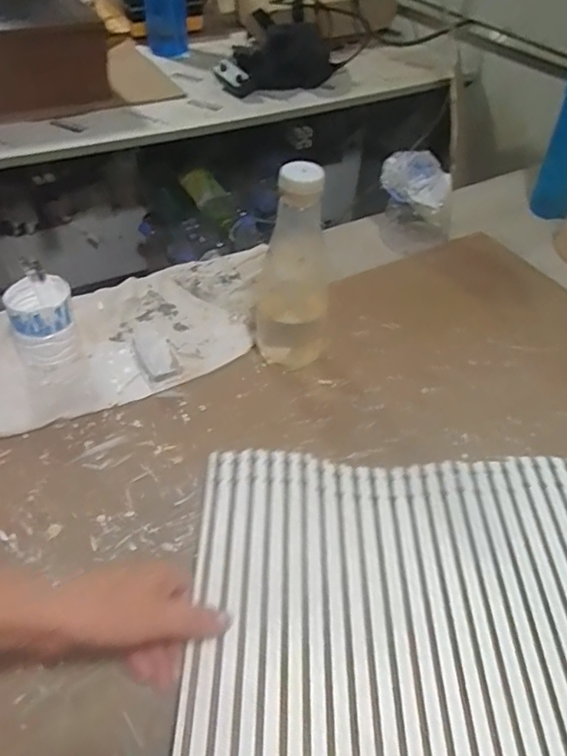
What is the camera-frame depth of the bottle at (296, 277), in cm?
59.1
